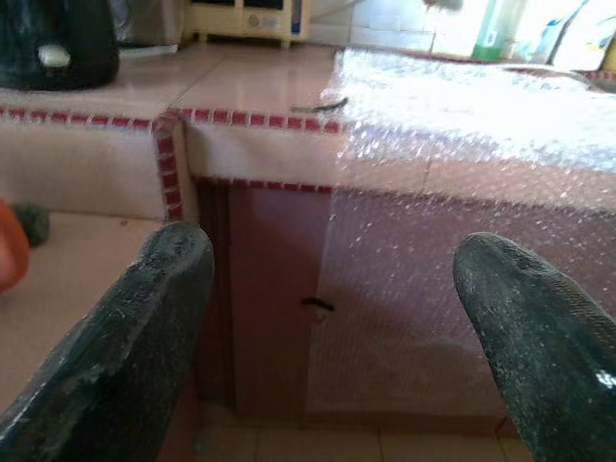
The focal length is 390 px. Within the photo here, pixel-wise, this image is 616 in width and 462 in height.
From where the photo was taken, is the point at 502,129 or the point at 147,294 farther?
the point at 502,129

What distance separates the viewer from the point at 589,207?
439 millimetres

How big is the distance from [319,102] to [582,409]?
0.45m

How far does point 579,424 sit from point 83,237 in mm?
449

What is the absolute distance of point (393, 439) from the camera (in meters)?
0.87

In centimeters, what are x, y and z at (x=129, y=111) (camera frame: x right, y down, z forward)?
(-19.5, -12.9, 41.6)

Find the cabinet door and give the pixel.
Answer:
[274, 288]

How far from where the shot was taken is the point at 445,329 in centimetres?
62.5

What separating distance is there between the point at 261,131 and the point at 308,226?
0.16 metres

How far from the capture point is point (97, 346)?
0.190 feet

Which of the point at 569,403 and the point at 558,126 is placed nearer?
the point at 569,403

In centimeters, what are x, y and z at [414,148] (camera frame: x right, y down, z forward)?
(11.1, -8.7, 40.9)

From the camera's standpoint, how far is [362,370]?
2.374 feet

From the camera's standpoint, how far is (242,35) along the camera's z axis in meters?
0.74

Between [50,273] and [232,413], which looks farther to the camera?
[232,413]

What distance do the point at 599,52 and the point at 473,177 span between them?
698mm

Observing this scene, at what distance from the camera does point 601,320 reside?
6.3cm

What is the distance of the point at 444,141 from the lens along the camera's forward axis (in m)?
0.41
